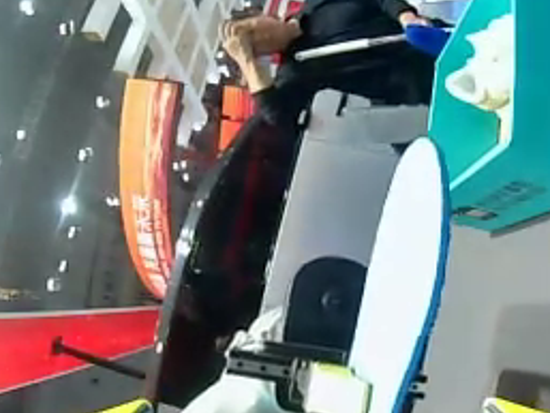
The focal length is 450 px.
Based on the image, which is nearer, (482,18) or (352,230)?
(482,18)

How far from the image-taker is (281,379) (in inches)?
10.99

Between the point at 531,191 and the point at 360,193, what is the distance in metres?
2.222

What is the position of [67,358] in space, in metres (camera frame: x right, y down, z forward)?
(-3.240, 2.246, 6.179)

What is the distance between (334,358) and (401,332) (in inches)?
4.33

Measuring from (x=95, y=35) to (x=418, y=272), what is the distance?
23.758 feet

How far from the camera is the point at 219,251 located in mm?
2773

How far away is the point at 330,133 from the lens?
2737mm

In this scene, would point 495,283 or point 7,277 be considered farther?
point 7,277

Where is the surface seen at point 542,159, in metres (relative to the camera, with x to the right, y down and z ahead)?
(0.251, -0.050, 0.374)

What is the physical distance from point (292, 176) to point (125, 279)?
5.126m

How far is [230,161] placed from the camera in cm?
282.7

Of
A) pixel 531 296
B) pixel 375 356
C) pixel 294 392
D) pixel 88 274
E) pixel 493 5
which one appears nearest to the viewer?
pixel 375 356

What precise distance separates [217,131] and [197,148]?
0.413 metres

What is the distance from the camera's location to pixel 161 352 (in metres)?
2.685

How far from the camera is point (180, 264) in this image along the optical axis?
2757 mm

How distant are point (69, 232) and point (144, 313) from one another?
1.769 metres

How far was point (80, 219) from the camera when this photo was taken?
6.815 metres

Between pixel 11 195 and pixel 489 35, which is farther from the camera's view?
pixel 11 195

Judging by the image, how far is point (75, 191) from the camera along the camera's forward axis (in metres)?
6.625

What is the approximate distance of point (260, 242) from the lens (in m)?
2.773

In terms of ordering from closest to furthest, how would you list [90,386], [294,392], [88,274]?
[294,392] < [90,386] < [88,274]

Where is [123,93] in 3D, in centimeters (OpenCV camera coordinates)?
(-250.5, -188.7, 702.9)
